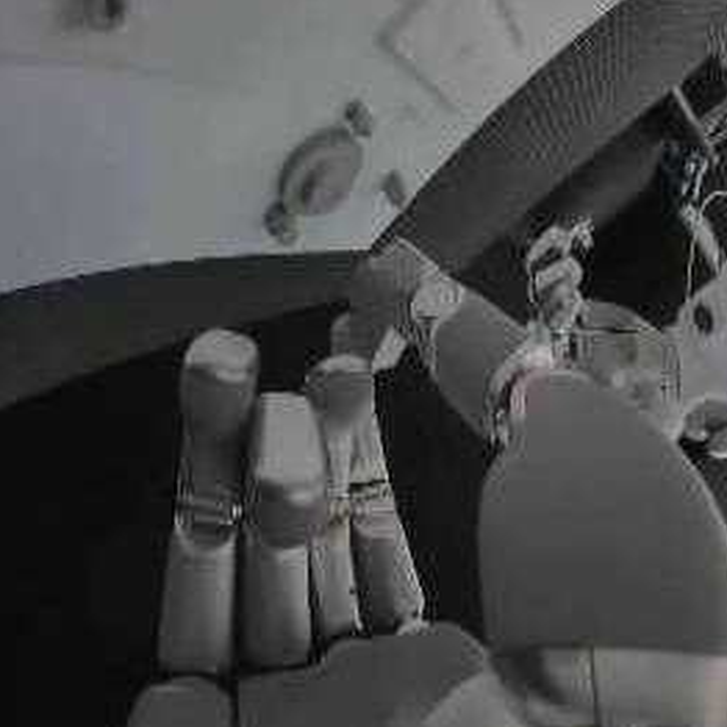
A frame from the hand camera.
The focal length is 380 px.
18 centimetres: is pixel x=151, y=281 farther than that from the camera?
Yes
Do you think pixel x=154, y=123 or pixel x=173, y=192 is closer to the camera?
Pixel x=154, y=123 sits closer.
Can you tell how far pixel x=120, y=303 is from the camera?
Its depth is about 23.2 centimetres.
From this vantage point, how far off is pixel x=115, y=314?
Looks like 23.6 centimetres.
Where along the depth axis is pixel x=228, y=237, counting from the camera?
Close to 25.5 centimetres.
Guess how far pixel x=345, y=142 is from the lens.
It's 22.7 centimetres away.
